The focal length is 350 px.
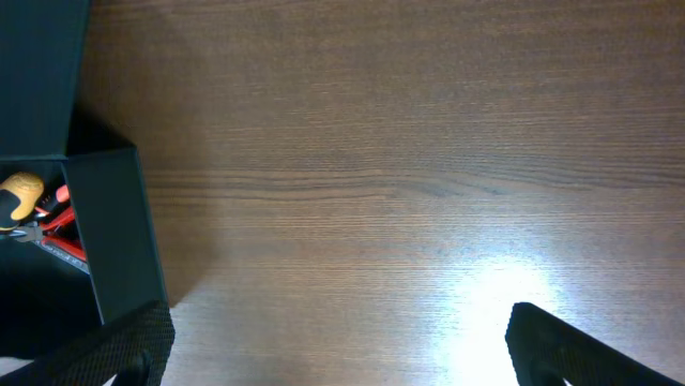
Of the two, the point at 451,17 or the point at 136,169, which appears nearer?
the point at 451,17

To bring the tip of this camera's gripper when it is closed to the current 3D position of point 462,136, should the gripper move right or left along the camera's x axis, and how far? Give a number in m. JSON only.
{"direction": "right", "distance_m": 0.109}

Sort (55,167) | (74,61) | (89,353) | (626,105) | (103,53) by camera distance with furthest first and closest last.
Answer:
(55,167), (103,53), (626,105), (74,61), (89,353)

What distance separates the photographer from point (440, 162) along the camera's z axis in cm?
31.4

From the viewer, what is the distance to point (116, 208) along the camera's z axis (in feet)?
1.00

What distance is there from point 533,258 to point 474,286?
0.06 metres

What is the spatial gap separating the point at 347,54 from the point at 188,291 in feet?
0.95

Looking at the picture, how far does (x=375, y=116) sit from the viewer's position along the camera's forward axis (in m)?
0.31

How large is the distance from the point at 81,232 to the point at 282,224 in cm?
16.2

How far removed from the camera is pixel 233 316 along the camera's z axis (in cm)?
37.4

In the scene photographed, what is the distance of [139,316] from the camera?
0.08 m

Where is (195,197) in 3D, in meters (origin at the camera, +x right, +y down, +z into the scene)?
(-0.142, 0.006, 0.342)

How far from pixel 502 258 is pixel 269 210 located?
0.23 metres

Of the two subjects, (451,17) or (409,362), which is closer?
(451,17)

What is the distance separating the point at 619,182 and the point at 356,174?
0.23 m

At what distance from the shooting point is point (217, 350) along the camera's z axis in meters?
0.39

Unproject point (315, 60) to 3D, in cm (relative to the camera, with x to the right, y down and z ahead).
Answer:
(-2.1, -11.3, 30.0)

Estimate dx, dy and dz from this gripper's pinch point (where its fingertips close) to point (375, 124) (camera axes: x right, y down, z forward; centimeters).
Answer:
(3.2, -9.4, 21.5)

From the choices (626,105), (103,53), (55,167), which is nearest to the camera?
(626,105)

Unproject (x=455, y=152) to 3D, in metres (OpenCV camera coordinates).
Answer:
(0.104, -0.035, 0.310)

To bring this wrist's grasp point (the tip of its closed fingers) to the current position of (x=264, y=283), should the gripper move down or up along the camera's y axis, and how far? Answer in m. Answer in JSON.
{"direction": "down", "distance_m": 0.060}

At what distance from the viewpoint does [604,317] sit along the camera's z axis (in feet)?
1.11

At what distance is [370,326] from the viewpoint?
0.36 m

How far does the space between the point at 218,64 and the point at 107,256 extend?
192 millimetres

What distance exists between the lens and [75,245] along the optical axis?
34.4 cm

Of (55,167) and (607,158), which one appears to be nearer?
(607,158)

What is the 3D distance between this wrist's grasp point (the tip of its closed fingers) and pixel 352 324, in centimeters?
28.9
